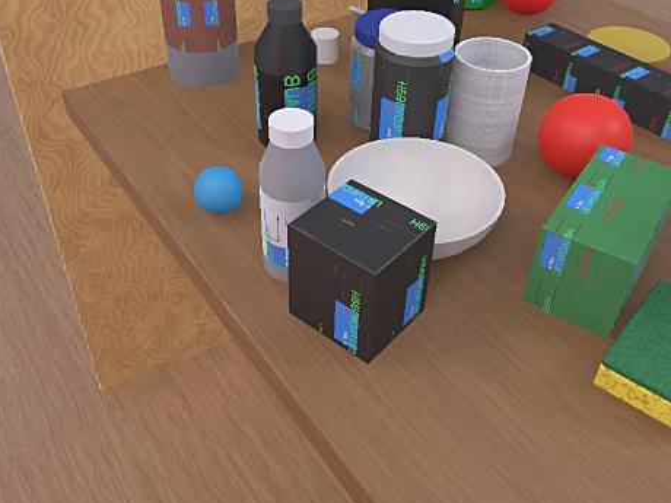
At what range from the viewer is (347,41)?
0.845 m

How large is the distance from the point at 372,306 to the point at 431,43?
234mm

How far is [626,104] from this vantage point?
0.718 metres

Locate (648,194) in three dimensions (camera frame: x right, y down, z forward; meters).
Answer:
(0.221, -0.041, 0.514)

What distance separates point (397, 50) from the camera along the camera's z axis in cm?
57.0

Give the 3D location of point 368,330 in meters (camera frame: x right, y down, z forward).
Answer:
(0.021, 0.050, 0.464)

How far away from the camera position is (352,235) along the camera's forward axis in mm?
455

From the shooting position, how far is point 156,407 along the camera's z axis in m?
1.403

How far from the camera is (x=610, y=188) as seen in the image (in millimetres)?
518

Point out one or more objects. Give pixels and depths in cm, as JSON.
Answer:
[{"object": "coaster", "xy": [633, 43], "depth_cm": 84.9}, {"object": "box", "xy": [359, 267], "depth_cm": 43.6}, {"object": "mug", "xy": [486, 96], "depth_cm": 61.0}, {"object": "bottle", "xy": [285, 64], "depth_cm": 61.0}]

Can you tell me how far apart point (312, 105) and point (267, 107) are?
4.2cm

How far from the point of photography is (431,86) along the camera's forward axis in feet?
1.920

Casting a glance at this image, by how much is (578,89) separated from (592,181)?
27.0 cm

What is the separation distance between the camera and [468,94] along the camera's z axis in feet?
2.020
